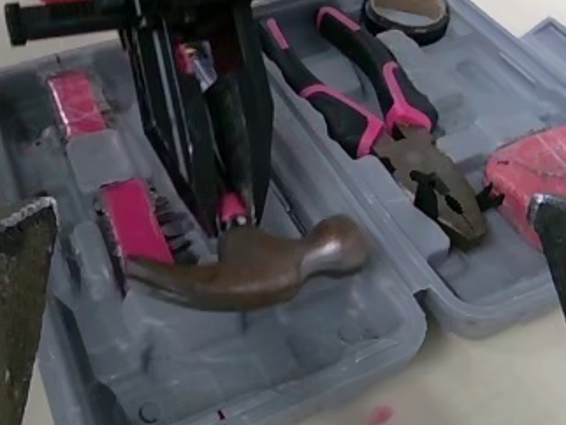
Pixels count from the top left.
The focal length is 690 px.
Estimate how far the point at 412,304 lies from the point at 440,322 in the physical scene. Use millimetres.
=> Best guess: 17 millimetres.
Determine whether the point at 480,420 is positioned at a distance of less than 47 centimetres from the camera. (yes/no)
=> yes
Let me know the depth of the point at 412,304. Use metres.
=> 0.234 metres or so.
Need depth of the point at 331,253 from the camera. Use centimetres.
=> The depth is 21.9 centimetres.
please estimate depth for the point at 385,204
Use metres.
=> Close to 0.263 metres.
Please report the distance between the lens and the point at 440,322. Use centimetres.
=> Roughly 24.4 centimetres from the viewpoint.
